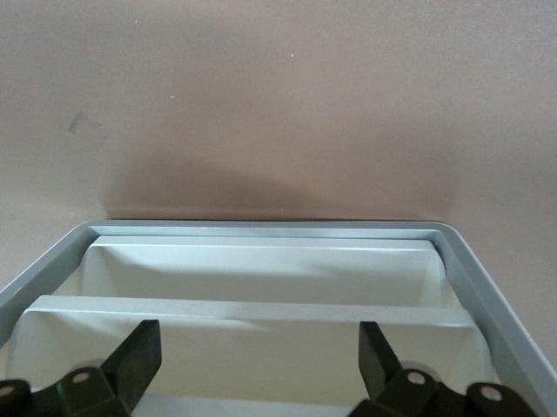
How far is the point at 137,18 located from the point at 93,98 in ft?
0.205

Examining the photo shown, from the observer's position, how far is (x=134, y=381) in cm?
12.4

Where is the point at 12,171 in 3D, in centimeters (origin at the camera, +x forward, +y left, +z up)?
(26.1, 21.0, 3.2)

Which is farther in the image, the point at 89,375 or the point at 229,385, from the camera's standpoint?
the point at 229,385

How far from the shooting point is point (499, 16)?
0.178m

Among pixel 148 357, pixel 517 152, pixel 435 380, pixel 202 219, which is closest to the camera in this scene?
pixel 435 380

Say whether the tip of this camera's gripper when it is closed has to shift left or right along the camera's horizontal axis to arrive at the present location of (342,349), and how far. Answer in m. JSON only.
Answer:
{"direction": "right", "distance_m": 0.044}

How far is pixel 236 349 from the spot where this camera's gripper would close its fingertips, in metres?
0.035

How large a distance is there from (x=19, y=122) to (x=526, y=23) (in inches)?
12.81

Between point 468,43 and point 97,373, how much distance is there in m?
0.232

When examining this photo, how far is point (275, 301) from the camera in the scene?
26.2 centimetres

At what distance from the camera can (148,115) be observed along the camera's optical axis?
0.226 m

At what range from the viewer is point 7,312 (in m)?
0.188

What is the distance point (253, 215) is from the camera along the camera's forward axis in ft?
0.848

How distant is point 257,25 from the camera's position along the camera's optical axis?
19.2 cm

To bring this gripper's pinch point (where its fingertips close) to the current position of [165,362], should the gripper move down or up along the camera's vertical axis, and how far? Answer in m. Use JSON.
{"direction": "down", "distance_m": 0.029}

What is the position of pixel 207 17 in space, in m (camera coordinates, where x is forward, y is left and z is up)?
(0.193, 0.042, 0.112)

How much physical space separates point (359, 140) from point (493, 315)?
125 mm

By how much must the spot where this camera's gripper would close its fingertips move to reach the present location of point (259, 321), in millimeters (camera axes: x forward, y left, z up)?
(14, 1, 5)

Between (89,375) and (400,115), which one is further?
(400,115)

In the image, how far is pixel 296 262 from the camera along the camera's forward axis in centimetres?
24.7

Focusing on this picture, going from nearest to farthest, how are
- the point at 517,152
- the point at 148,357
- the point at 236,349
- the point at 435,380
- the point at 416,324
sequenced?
the point at 435,380
the point at 148,357
the point at 416,324
the point at 236,349
the point at 517,152

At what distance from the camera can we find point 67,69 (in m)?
0.216

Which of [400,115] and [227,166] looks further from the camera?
[227,166]

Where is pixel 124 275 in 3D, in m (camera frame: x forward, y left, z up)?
(0.262, 0.122, -0.050)

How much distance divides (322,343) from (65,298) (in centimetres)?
15.3

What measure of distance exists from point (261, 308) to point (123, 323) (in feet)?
0.264
